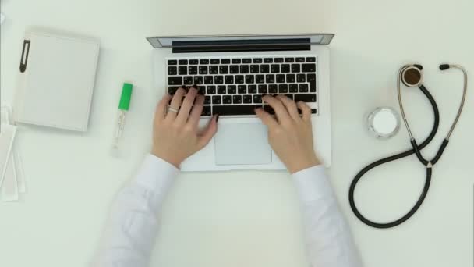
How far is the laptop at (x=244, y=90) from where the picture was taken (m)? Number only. 1.195
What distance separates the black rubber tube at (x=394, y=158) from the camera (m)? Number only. 1.199
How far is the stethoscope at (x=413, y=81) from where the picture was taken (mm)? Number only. 1199
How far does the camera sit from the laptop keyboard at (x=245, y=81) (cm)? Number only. 119.5
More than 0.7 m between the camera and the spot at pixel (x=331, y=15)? yes
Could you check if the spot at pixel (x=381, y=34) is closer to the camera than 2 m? yes
